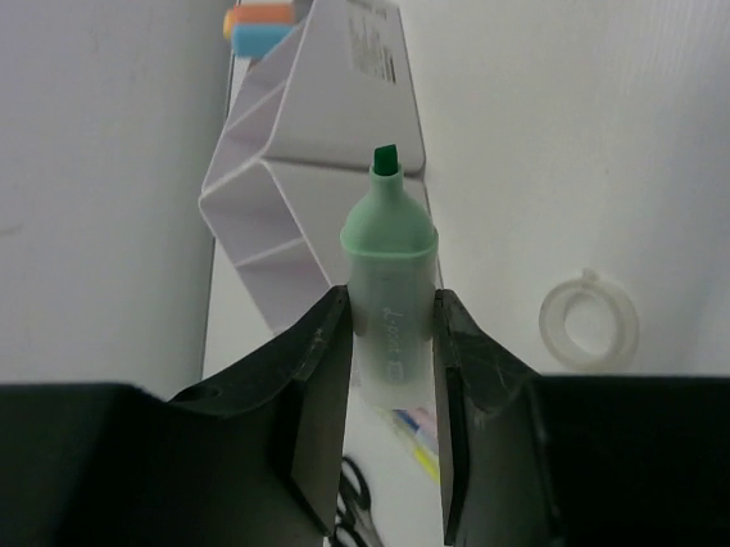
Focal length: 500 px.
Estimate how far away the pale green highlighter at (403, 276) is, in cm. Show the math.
Physical span ~ 2.2 cm
Edges: (350, 276), (435, 276)
Apparent span = 435 - 350 = 85 px
Distance from the camera = focal length * physical span / apparent span = 500 * 2.2 / 85 = 12.9 cm
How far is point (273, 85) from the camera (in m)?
0.385
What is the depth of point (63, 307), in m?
0.599
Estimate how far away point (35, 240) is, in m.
0.563
